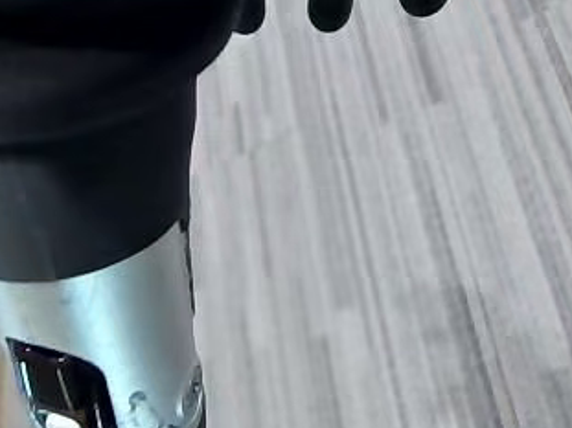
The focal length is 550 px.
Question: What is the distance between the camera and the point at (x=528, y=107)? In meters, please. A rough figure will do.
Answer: ~0.64 m.

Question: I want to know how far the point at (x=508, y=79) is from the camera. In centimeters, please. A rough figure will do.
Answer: ~65 cm.

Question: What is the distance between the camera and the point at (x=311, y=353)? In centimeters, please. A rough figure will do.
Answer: ~75 cm.

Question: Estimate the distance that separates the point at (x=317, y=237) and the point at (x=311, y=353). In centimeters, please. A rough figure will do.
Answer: ~15 cm.

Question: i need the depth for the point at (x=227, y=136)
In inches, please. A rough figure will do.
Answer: ~36 in.

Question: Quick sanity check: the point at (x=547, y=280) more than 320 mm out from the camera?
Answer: Yes.

